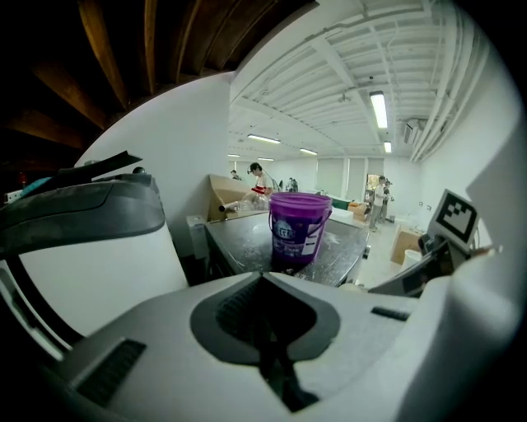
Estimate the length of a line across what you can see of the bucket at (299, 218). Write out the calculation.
Actual size ~ 12.7 cm
Edges: (270, 226), (323, 229)
Size in pixels = sqrt((323 - 270)**2 + (229 - 226)**2) = 53 px
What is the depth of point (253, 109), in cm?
196.0
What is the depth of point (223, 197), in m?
1.312
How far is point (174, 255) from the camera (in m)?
0.288
